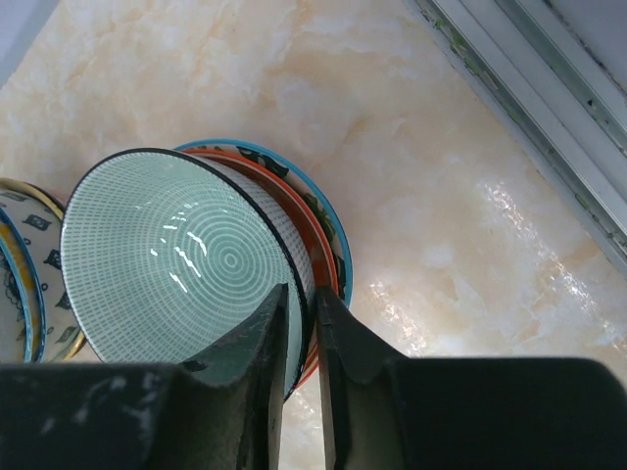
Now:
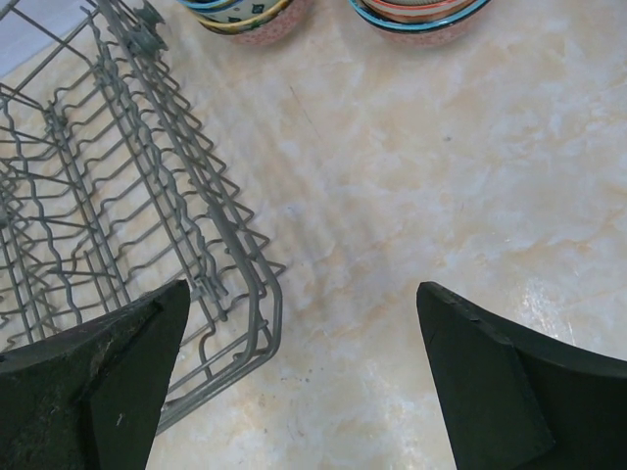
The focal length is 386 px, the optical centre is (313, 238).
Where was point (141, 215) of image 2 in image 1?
out of view
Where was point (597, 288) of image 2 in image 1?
out of view
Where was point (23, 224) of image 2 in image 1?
out of view
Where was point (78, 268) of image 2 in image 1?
out of view
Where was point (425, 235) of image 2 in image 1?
out of view
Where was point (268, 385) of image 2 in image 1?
out of view
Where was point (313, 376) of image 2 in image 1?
out of view
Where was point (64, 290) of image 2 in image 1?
out of view
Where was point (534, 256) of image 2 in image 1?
out of view
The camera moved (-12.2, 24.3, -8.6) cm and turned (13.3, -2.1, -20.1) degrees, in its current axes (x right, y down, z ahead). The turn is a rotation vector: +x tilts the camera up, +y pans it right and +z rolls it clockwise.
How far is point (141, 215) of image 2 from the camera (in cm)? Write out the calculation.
Match in image 1: out of view, so can't triangulate
Depth: about 38.7 cm
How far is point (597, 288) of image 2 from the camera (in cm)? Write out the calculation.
Match in image 1: out of view, so can't triangulate
Depth: about 24.7 cm
